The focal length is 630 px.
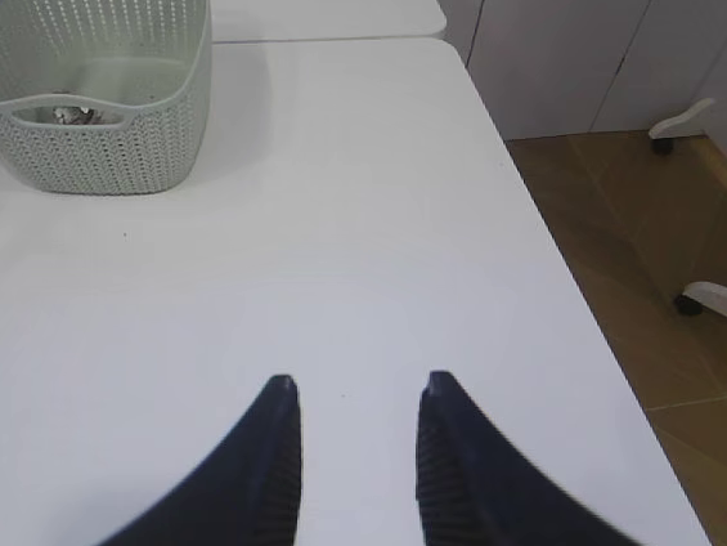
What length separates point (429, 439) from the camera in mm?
105

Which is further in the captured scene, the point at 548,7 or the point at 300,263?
the point at 548,7

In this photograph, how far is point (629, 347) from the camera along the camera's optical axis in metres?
1.304

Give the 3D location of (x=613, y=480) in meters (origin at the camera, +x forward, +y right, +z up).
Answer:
(0.375, 0.146, -0.121)

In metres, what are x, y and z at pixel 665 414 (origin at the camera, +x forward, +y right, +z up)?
(1.217, 0.574, -0.267)

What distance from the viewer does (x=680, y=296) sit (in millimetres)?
1364

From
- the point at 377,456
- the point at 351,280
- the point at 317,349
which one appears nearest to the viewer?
the point at 377,456

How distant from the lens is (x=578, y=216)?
152.2cm

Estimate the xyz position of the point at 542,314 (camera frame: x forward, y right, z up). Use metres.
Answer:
(0.444, 0.125, -0.029)

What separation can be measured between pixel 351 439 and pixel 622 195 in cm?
140.0

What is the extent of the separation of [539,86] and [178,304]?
1336 mm

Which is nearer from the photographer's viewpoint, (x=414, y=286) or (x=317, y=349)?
(x=317, y=349)

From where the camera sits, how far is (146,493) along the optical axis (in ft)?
1.143

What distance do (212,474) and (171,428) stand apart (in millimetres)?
310

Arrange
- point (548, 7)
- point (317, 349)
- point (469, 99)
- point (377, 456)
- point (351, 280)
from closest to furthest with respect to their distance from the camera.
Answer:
point (377, 456) < point (317, 349) < point (351, 280) < point (469, 99) < point (548, 7)

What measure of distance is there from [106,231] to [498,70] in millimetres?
1218

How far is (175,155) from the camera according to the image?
0.461m

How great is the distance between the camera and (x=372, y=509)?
35.3 cm

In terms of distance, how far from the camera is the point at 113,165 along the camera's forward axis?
44.7 cm

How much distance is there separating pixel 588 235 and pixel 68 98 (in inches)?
51.46

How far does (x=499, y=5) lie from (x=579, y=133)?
51.3cm

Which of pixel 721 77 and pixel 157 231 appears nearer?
pixel 157 231

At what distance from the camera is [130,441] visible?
36.6cm
